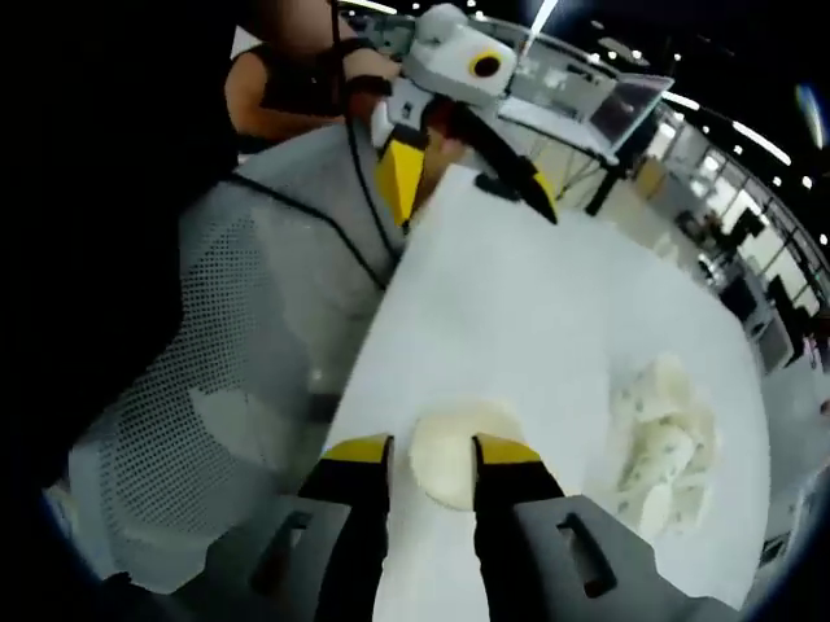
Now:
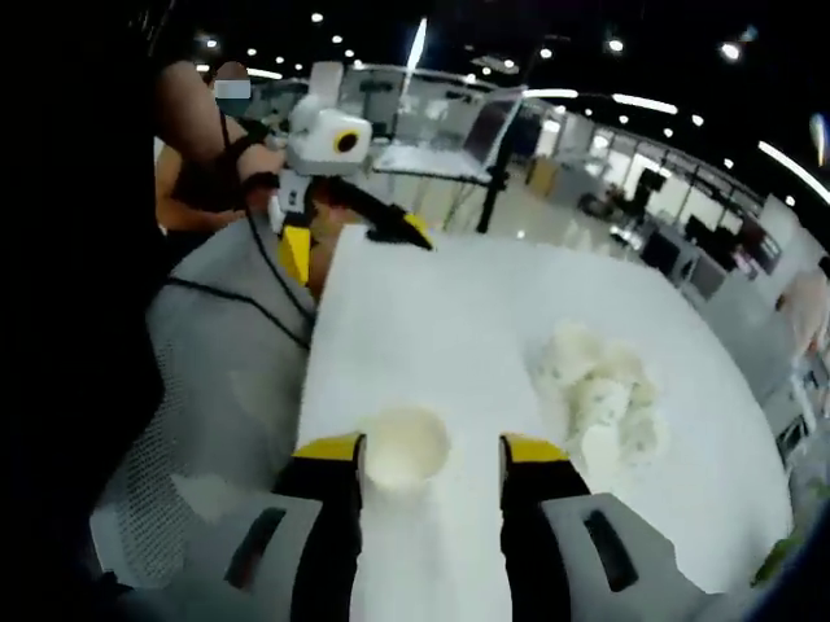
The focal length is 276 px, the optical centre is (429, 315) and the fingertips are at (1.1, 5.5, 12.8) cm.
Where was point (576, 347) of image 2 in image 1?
[668, 385]
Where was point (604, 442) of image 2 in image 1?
[660, 504]
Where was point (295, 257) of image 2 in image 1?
[397, 179]
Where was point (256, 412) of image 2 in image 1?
[307, 338]
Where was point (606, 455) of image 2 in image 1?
[657, 517]
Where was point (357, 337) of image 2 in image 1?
[443, 291]
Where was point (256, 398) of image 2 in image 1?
[310, 324]
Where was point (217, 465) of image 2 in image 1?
[248, 384]
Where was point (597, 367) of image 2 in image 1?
[678, 414]
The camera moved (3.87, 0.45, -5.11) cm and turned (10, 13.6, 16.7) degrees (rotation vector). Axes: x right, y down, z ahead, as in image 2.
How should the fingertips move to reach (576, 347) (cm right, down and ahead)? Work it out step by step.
In image 1: (668, 385)
Lens distortion: too large to triangulate
Depth by eye ≈ 29.4 cm
Right of the camera ≈ 17.5 cm
Down from the camera ≈ 3.9 cm
From the fingertips = (right, down, depth) − fingertips = (17.5, 3.9, 29.4) − (1.1, 5.5, 12.8) = (16.4, -1.6, 16.6) cm
Is that point where the fingertips would close? no
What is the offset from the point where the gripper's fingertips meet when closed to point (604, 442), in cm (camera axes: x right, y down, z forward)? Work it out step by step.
In image 1: (660, 504)
Lens distortion: too large to triangulate
Depth by eye ≈ 19.4 cm
Right of the camera ≈ 15.9 cm
Down from the camera ≈ 11.6 cm
From the fingertips = (right, down, depth) − fingertips = (15.9, 11.6, 19.4) − (1.1, 5.5, 12.8) = (14.8, 6.1, 6.6) cm
Is that point where the fingertips would close? no
